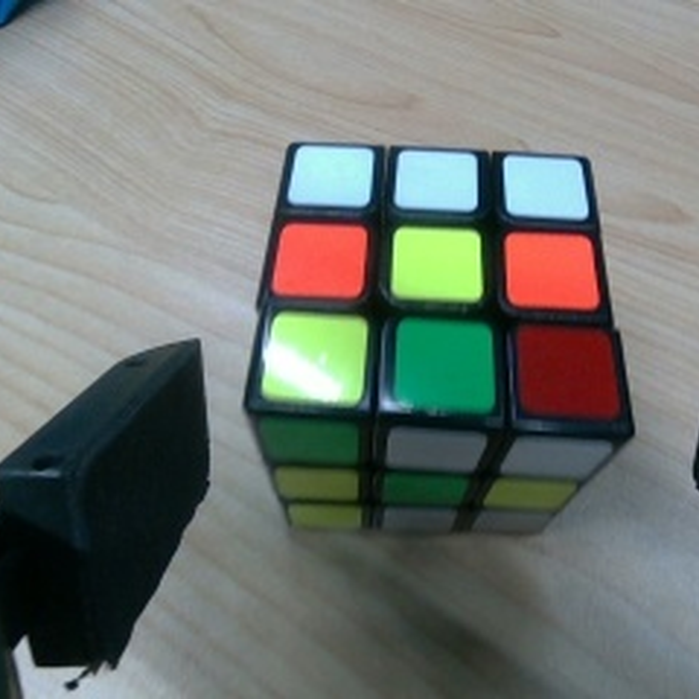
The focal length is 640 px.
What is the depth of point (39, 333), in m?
0.159
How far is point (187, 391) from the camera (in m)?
0.085
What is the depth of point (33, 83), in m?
0.209
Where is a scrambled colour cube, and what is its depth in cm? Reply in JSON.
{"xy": [444, 275], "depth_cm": 10.2}
